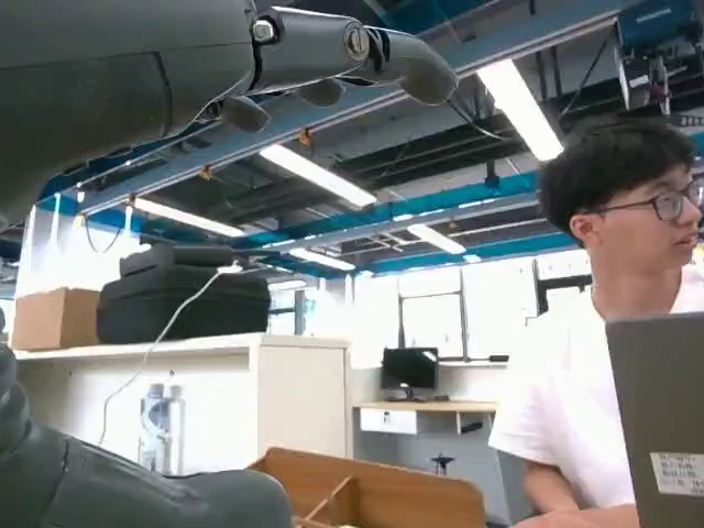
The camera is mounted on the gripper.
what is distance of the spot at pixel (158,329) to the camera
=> Around 688 mm.
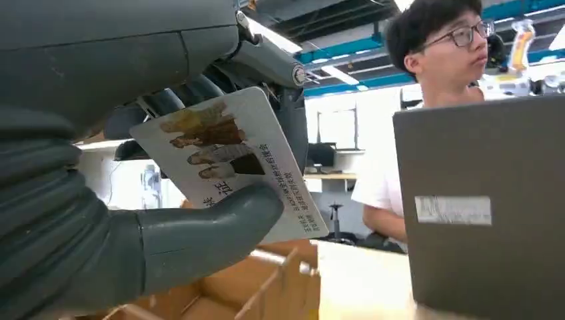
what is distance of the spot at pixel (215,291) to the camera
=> Around 380 mm.
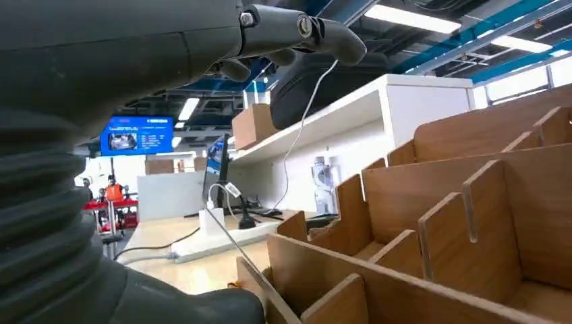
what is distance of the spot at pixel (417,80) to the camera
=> Around 432 mm.
